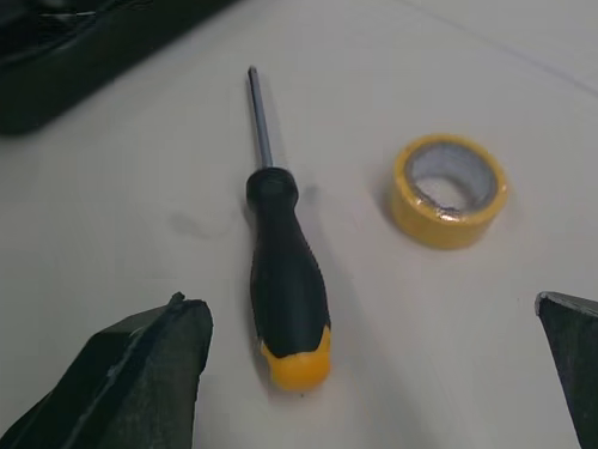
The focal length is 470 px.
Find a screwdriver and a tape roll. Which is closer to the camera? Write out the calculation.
Screwdriver: at (292, 322), depth ~ 14.7 cm
Tape roll: at (455, 158), depth ~ 19.8 cm
Comparison: 14.7 < 19.8
Answer: screwdriver
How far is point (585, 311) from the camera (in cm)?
8.3
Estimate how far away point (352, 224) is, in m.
0.198
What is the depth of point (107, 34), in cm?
20.2
